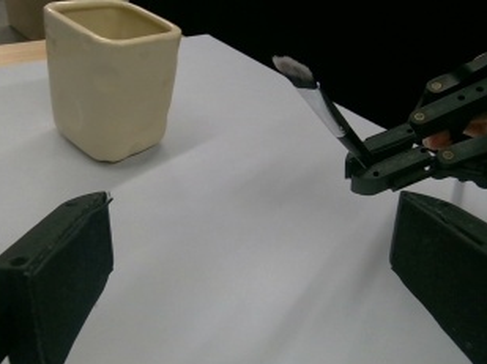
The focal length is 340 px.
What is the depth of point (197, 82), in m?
0.456
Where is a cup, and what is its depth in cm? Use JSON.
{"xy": [112, 43], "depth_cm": 22.3}
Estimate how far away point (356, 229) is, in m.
0.306
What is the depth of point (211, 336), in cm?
20.5
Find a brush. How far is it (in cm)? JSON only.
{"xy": [295, 71], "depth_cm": 11.8}
